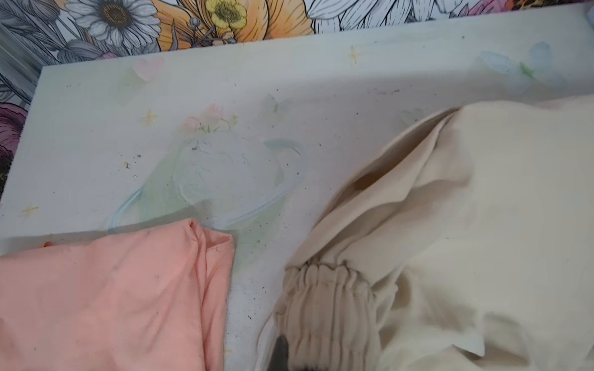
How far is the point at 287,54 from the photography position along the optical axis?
46.3cm

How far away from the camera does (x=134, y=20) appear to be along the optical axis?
0.45m

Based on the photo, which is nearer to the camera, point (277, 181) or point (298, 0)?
point (277, 181)

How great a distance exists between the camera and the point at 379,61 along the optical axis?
44.6 cm

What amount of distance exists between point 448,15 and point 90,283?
0.64m

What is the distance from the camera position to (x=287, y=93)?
0.43 meters

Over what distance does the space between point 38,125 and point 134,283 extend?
1.025 ft

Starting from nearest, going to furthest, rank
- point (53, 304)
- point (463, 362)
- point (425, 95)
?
point (463, 362)
point (53, 304)
point (425, 95)

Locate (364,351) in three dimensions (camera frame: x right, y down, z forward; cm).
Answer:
(1.9, 4.5, 8.0)

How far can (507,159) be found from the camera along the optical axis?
161 mm

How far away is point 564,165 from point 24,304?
0.51m

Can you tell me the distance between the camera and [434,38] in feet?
1.50

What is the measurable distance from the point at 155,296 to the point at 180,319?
46 millimetres

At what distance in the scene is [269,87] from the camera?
44.1 centimetres

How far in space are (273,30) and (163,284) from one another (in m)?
0.40

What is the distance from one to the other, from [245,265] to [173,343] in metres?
0.10

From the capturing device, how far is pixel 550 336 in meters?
0.20

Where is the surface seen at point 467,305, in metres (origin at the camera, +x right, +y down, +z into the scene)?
(0.113, 0.075, 0.185)

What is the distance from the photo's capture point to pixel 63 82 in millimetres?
470

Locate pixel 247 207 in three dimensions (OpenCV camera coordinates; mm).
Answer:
(-66, 27, 369)

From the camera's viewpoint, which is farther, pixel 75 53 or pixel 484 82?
pixel 75 53

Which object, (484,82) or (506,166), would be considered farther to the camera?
(484,82)

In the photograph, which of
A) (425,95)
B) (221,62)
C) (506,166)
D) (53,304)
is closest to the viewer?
(506,166)
